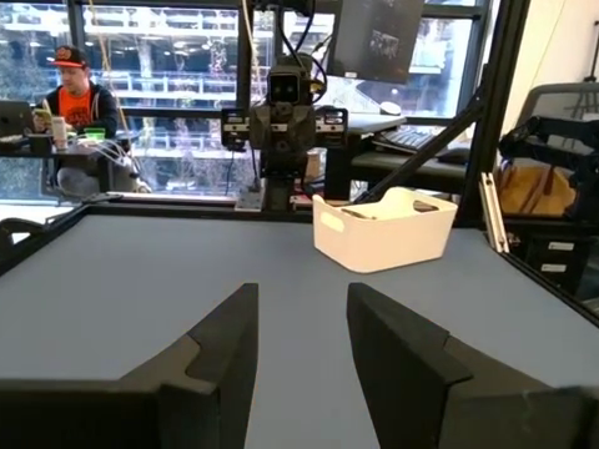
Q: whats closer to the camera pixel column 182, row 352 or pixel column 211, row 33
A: pixel column 182, row 352
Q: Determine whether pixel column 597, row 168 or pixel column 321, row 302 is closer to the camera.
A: pixel column 321, row 302
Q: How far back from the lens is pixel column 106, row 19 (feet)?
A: 10
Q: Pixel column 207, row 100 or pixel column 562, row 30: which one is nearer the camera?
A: pixel column 562, row 30
